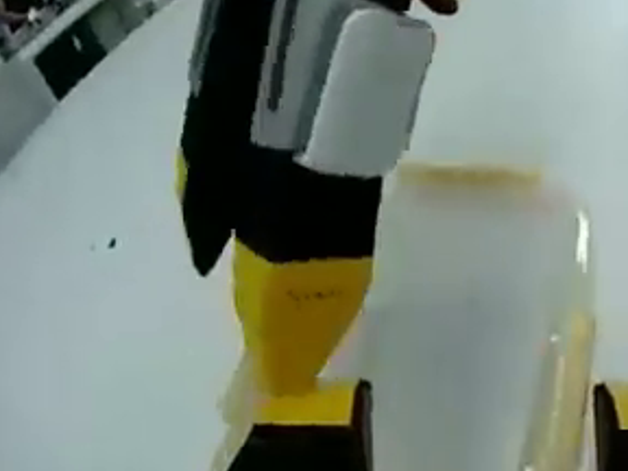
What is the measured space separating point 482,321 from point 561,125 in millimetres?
148

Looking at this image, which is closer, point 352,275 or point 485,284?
point 352,275

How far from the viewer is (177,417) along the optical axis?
257 mm

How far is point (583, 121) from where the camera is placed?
0.834 feet

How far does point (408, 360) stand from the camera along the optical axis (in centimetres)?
21.6

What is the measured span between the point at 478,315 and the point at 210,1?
0.179 m

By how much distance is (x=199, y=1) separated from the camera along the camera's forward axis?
873 mm

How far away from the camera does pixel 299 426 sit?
0.301 ft

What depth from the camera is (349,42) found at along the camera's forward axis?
0.241 ft

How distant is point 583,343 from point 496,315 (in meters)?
0.045

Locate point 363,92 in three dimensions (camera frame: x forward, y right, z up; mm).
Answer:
(78, 8, 25)

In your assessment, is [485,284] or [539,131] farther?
[539,131]

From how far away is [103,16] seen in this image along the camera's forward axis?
9.599 feet

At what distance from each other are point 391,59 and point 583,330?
166 millimetres

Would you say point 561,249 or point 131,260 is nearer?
point 561,249

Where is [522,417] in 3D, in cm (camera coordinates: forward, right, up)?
(17.4, 8.2, -8.1)

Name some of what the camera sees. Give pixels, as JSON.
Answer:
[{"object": "clear plastic food container", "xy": [472, 408]}]

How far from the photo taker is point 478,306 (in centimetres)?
21.6
